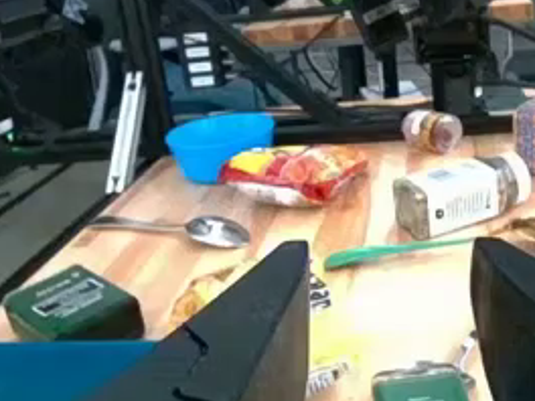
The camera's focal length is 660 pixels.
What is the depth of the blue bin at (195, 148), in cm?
73.8
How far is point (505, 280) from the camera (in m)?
0.089
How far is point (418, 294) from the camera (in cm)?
45.4
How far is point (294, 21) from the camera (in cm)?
182.3
